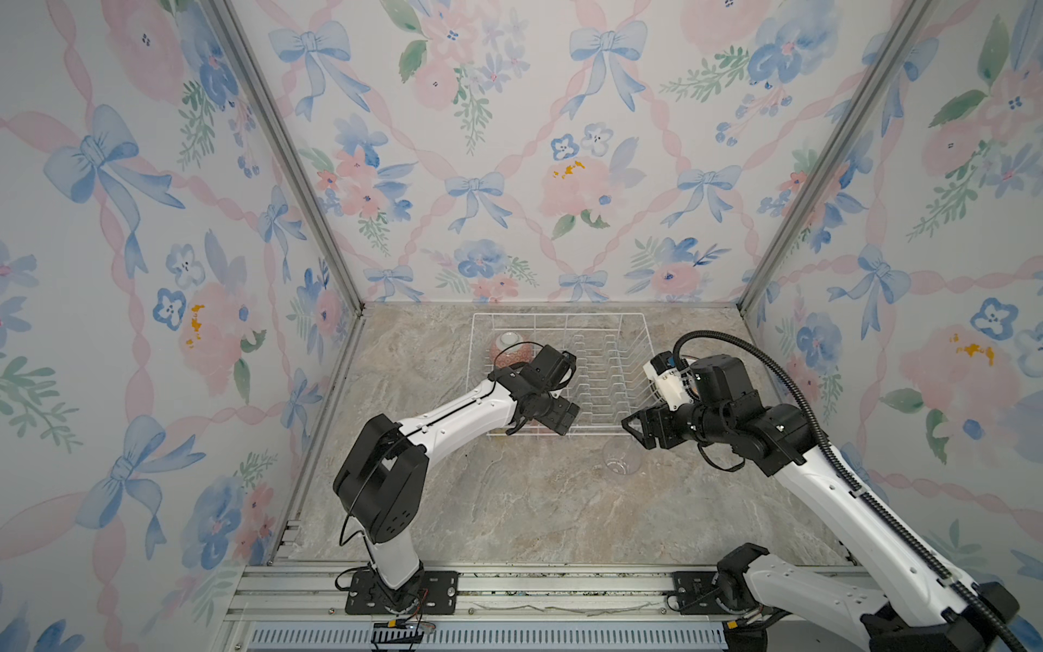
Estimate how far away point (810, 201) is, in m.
0.961
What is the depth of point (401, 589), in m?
0.642
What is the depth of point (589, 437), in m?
0.960
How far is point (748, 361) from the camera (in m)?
1.100
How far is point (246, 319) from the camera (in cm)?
77.1
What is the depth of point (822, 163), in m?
0.907
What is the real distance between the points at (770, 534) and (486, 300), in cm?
92.4
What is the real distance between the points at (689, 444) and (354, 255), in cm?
100.4
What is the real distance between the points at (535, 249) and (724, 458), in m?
0.701
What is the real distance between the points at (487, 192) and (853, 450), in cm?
99.3
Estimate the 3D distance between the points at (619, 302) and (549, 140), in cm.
54.3
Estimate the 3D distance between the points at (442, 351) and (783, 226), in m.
0.951
